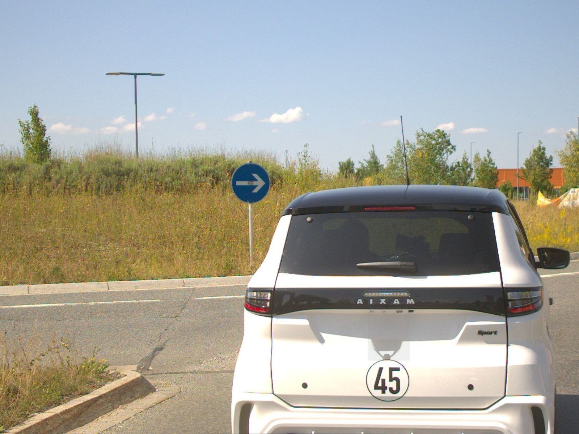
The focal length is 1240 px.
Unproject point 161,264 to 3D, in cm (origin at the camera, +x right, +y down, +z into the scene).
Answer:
(-179, 66, 1743)

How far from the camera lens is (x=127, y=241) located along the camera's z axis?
19788mm

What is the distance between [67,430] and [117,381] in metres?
1.38

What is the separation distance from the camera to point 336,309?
544cm

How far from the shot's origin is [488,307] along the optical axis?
5.43 m

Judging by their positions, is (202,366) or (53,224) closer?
(202,366)

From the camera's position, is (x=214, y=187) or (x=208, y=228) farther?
(x=214, y=187)

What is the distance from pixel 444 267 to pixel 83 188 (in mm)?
17111

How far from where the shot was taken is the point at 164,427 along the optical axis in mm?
7580

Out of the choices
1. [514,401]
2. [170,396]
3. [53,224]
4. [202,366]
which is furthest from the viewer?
[53,224]

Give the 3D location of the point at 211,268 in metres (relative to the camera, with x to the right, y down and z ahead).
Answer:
(-1.12, 0.74, 17.78)

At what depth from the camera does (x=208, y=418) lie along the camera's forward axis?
7.77 m

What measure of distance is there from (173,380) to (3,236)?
10.9 meters

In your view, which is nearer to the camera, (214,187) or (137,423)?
(137,423)

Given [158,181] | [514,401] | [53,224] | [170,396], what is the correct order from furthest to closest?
[158,181]
[53,224]
[170,396]
[514,401]

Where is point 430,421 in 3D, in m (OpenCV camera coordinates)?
(0.61, 0.88, 5.36)

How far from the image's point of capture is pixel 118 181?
23.5 meters

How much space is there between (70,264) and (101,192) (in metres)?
4.13

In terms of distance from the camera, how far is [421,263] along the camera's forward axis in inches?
214

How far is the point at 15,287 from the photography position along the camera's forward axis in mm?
15823

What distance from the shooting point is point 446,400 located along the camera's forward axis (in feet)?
17.6

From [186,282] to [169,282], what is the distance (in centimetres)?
21

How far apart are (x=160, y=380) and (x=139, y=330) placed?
115 inches
